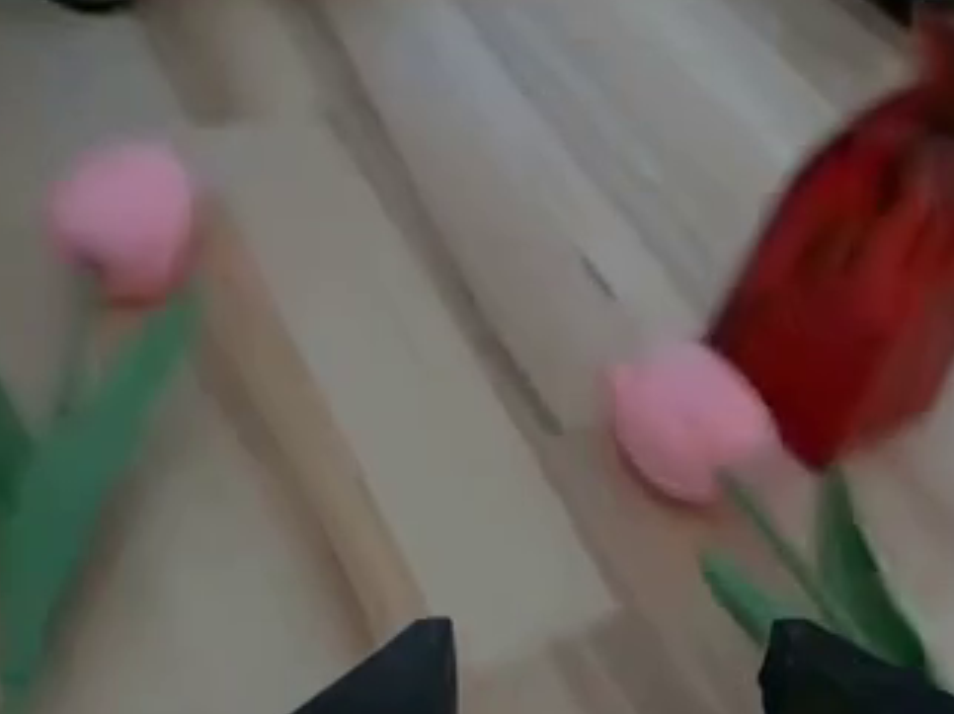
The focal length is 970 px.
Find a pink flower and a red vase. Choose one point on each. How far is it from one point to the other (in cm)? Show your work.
Pink flower: at (694, 431), depth ~ 23.2 cm
Red vase: at (860, 294), depth ~ 22.4 cm
Offset in the image plane ~ 4.9 cm
Depth offset = 23.2 - 22.4 = 0.8 cm
Straight-line distance = sqrt(offset in the image plane**2 + depth offset**2) = sqrt(4.9**2 + 0.8**2) = 5.0 cm
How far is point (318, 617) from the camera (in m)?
0.213
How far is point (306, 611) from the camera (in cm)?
21.4
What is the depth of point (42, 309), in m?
0.253
